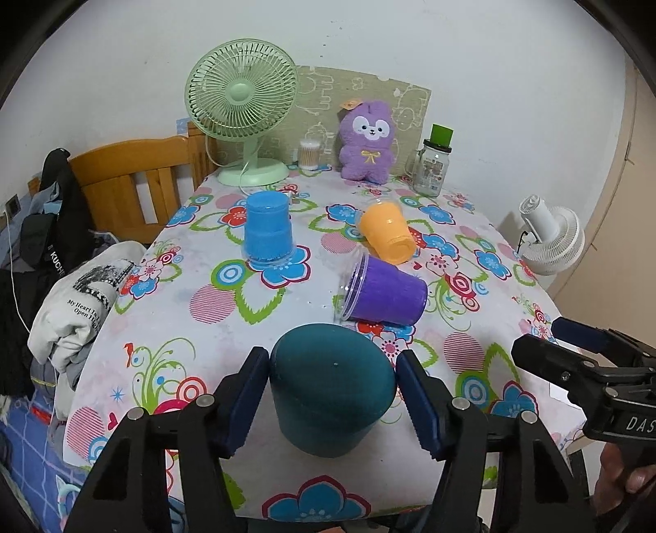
- depth reading for the spot at pixel (x=488, y=179) (mm): 687
- depth reading for the spot at pixel (x=416, y=342) (mm): 259
- depth reading for the spot at pixel (x=301, y=119) (mm): 556
- depth reading for the spot at pixel (x=459, y=386) (mm): 221
- depth reading for the spot at pixel (x=419, y=458) (mm): 168
- depth reading for the spot at pixel (x=340, y=422) (mm): 97
- measured depth of the spot at pixel (x=143, y=335) (mm): 218
- measured distance the spot at pixel (x=488, y=179) to the spot at pixel (x=459, y=386) (mm): 780
